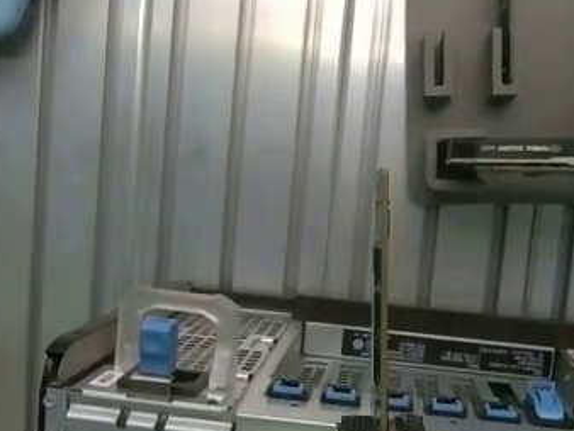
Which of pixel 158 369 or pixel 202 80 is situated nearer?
pixel 158 369

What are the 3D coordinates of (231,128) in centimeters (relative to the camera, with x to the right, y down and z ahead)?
(-3.2, -5.2, 40.2)

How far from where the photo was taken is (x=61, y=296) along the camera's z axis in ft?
1.391

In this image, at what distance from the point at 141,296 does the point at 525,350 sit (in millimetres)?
218

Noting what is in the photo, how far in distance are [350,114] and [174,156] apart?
0.356 ft

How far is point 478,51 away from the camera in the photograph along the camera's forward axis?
36.9 cm

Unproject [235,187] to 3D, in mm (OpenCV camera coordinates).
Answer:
(-30, -16, 403)

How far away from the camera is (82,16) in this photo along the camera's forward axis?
41.1cm

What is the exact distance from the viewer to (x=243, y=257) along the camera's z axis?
0.405 meters

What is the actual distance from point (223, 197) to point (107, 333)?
138 millimetres

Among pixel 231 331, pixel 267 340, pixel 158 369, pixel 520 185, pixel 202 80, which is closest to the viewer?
pixel 158 369

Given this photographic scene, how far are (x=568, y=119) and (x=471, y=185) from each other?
0.249ft

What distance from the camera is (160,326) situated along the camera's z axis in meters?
0.245

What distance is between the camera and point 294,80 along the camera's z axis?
1.294ft

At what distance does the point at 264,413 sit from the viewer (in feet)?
0.779

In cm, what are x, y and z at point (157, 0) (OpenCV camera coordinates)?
(-7.6, -12.7, 40.4)

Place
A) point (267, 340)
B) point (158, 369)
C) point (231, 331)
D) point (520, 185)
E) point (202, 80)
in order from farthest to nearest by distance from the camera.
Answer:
point (202, 80)
point (520, 185)
point (267, 340)
point (231, 331)
point (158, 369)

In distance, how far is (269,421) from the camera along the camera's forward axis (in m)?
0.235

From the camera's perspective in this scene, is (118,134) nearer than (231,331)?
No

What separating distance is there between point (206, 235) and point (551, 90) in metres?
0.216

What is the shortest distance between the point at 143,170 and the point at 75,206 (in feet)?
0.159

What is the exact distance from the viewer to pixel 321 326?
0.384 meters
